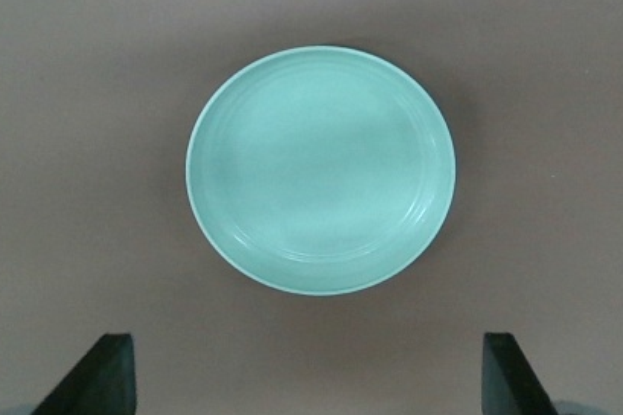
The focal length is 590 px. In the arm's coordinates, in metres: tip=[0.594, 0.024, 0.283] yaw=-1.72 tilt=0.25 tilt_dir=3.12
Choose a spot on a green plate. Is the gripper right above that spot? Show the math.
Green plate: at (320, 153)
Going straight down, the gripper lands at: (319, 81)
Offset right in the image: about -0.001 m
Offset up in the image: about -0.056 m
Image right, in the arm's axes = (cos(yaw), sin(yaw)) = (cos(-1.72), sin(-1.72)) = (-0.149, -0.989)
Image up, in the arm's axes = (-sin(yaw), cos(yaw)) = (0.989, -0.149)
Move = offset right * image right + offset up * image up = -0.001 * (-0.149, -0.989) + (-0.056) * (0.989, -0.149) = (-0.055, 0.009) m
Goal = tip + move = (0.594, 0.024) + (-0.055, 0.009) = (0.539, 0.033) m
Distance to move = sqrt((-0.055)^2 + 0.009^2) = 0.056 m
Lined up (within 0.02 m)? 0.056 >= 0.02, so no
